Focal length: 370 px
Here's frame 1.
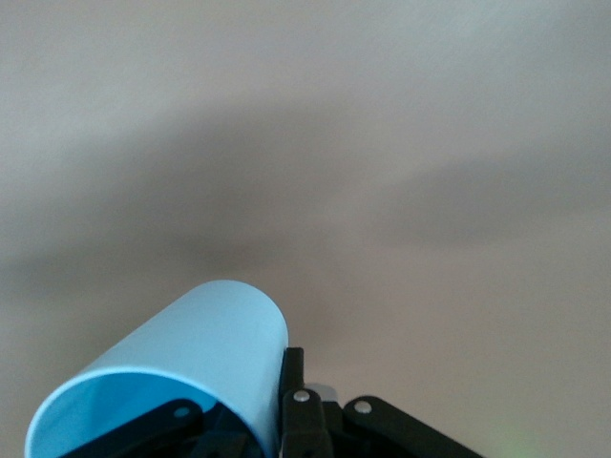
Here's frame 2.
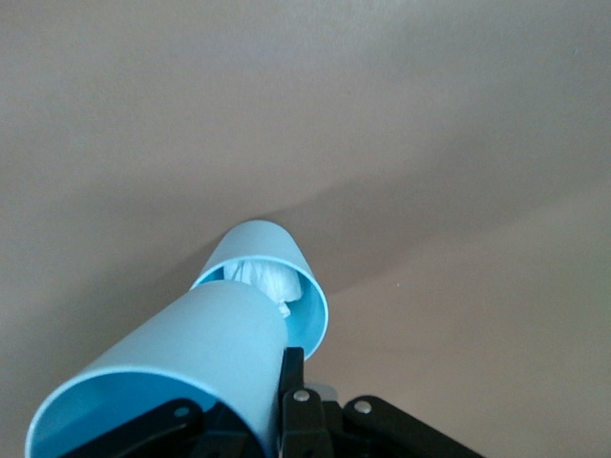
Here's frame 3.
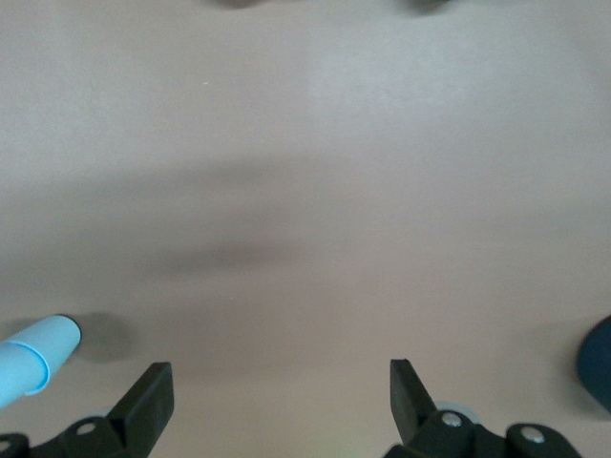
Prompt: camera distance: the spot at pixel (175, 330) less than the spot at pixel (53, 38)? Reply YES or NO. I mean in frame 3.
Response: NO

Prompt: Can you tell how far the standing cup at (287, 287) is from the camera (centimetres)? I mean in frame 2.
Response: 21.6

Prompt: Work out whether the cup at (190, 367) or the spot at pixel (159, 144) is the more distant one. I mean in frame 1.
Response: spot at pixel (159, 144)

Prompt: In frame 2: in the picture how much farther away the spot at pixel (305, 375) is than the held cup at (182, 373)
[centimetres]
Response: 21.8

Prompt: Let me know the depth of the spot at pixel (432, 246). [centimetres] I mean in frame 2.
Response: 28.6

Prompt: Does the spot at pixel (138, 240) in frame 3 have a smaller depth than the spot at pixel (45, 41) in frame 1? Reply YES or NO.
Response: NO

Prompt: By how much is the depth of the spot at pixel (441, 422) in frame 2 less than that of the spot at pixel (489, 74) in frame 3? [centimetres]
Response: 6.7

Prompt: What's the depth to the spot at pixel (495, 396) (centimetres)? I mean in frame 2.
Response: 34.7

